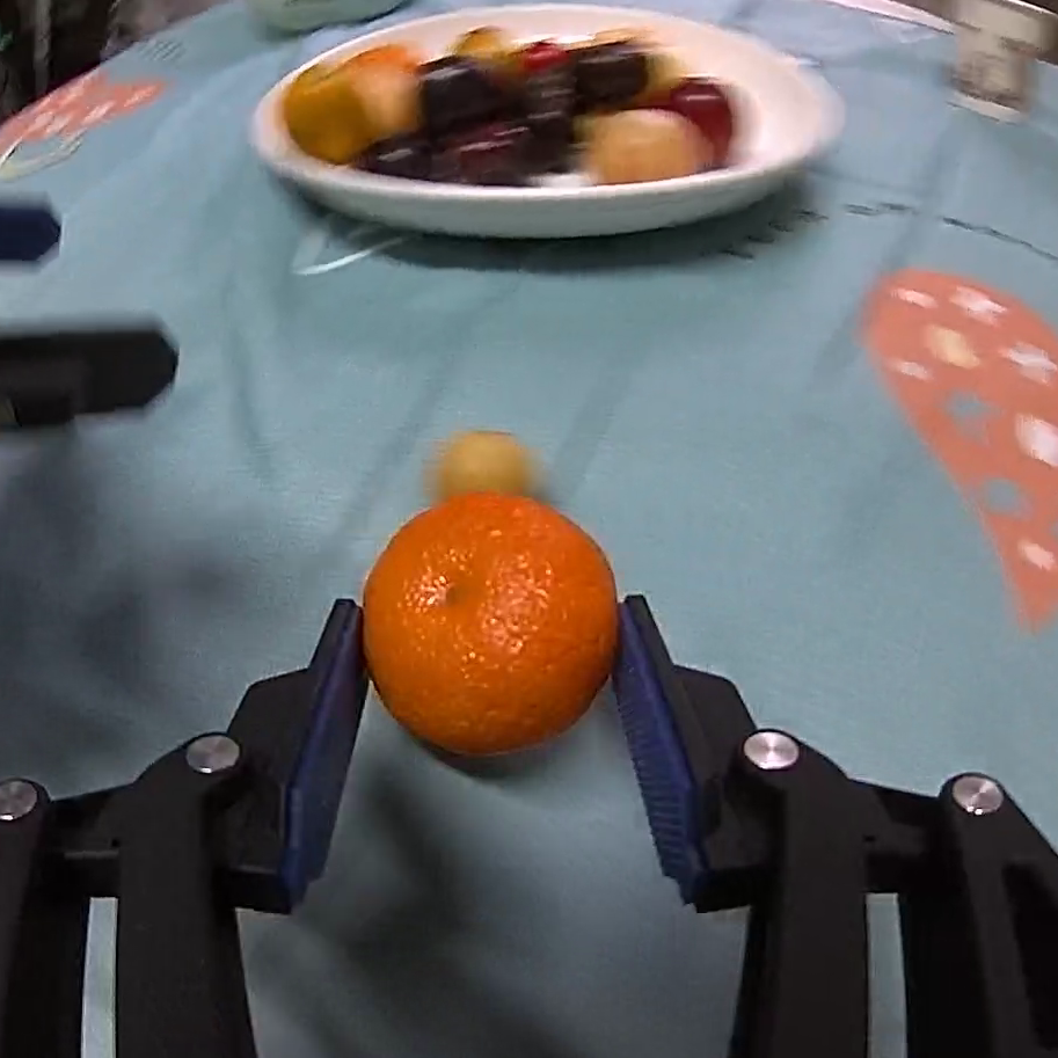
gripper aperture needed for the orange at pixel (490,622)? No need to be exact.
4 cm.
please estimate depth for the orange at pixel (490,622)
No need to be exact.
10 cm.
